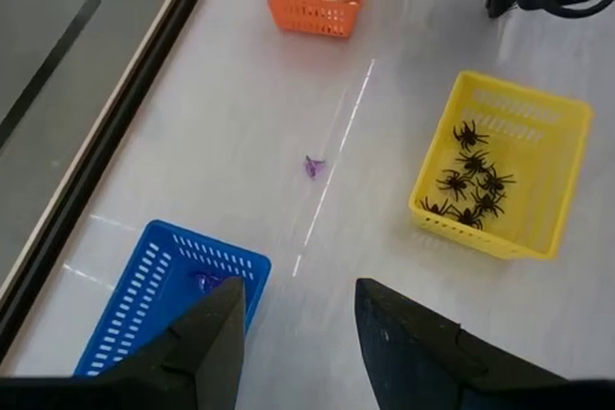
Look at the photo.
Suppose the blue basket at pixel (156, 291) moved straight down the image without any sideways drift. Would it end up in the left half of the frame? yes
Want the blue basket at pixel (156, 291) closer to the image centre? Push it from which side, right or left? left
